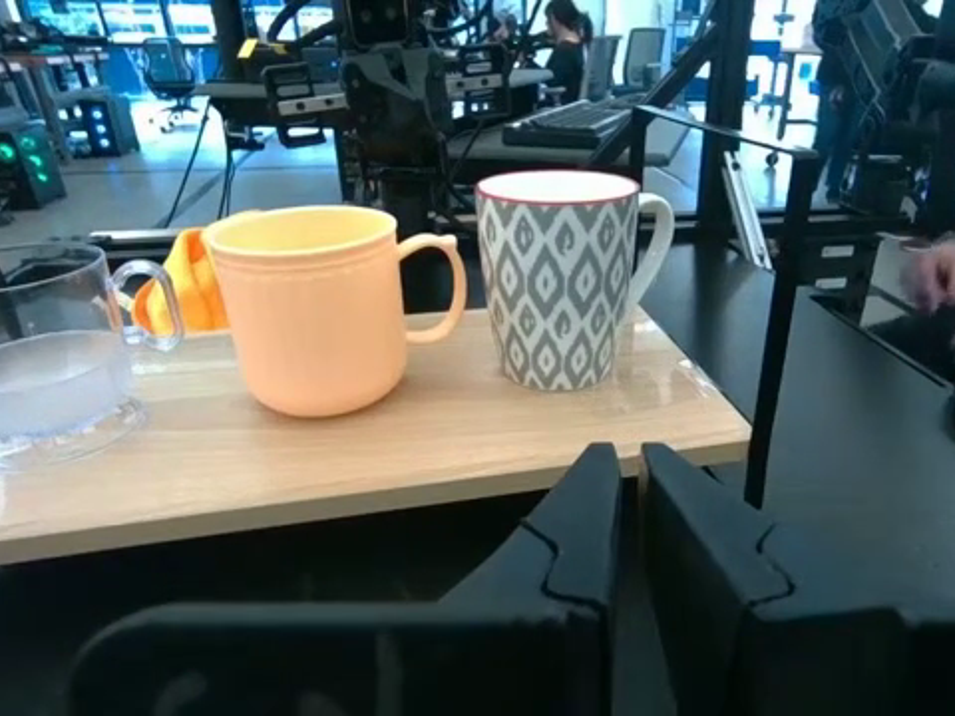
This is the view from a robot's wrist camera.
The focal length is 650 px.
How far above or below the gripper's pointing line does the cup at (558, 217) sit in the in-hand camera? Reply in plain English.
Answer: 1.7 cm up.
How far are the tips of the gripper jaws from the orange-yellow mug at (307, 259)? Reply in plain English.
Answer: That's about 22.1 cm.
quick check: the cup at (558, 217) left or right of the tool tip
Reply in plain English.
Answer: Left, as far as I can tell.
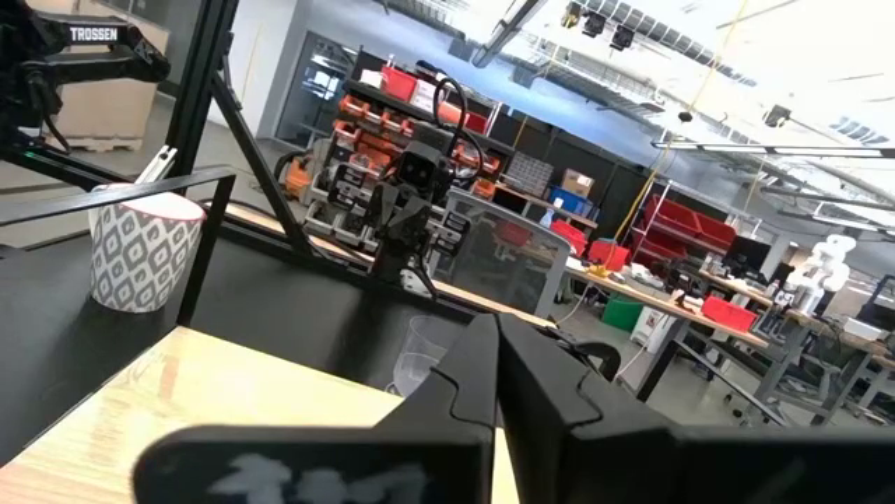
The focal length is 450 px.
How far are the tips of the gripper jaws from the cup? Reply in plain English.
Answer: That's about 42.0 cm.
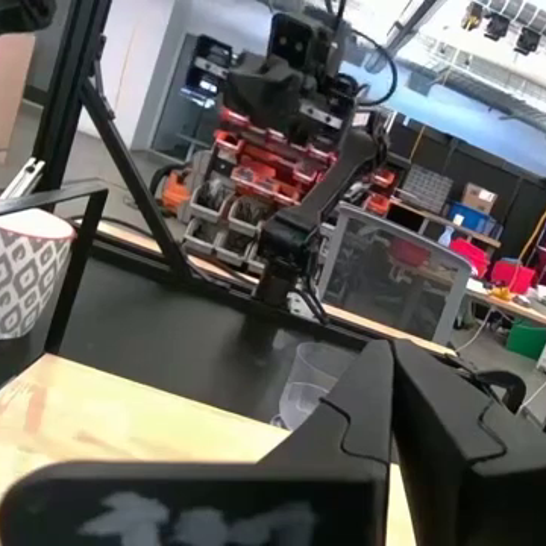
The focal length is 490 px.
How far are the tips of the gripper jaws from the cup? Reply in plain English.
Answer: That's about 42.1 cm.
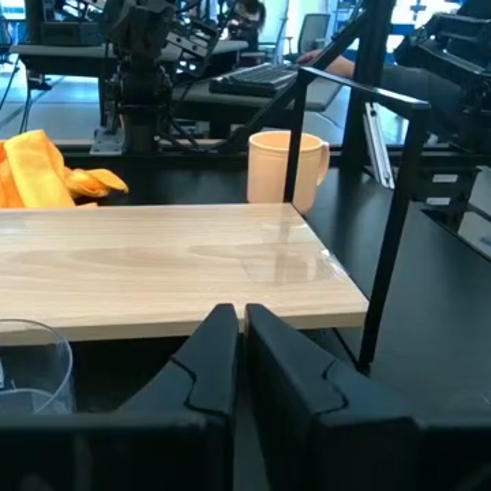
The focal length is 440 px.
How far are the tips of the gripper jaws from the cup at (262, 162)? Reply in plain English.
Answer: That's about 42.2 cm.
